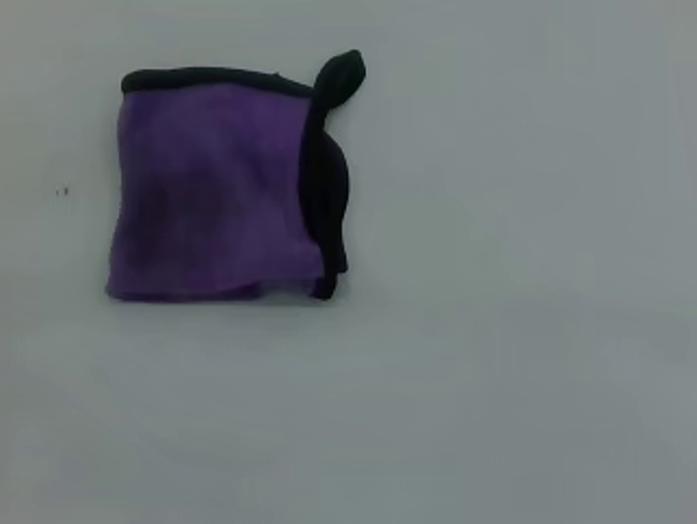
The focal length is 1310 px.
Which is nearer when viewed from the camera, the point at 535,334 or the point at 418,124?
the point at 535,334

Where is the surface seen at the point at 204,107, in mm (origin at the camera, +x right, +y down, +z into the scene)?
(-66, -71, 605)

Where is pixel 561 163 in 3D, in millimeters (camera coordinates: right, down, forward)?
(97, -45, 608)

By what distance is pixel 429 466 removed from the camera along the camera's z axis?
522mm

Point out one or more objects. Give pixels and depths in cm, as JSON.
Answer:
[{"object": "rag", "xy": [228, 191], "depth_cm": 58.4}]

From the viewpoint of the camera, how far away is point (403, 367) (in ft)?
1.79

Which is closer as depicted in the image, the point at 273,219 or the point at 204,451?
the point at 204,451

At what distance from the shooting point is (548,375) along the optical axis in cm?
54.6

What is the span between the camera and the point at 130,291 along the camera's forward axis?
1.838 ft

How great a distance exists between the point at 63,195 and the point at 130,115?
0.159 ft

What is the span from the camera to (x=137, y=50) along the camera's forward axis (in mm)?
646

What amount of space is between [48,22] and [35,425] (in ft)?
0.74

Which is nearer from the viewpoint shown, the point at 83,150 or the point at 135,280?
the point at 135,280

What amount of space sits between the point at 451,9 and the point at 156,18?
14.6 centimetres

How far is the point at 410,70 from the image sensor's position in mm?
640

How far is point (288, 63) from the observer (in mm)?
642

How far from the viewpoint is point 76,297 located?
565 mm

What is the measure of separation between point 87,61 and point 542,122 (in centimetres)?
22.0
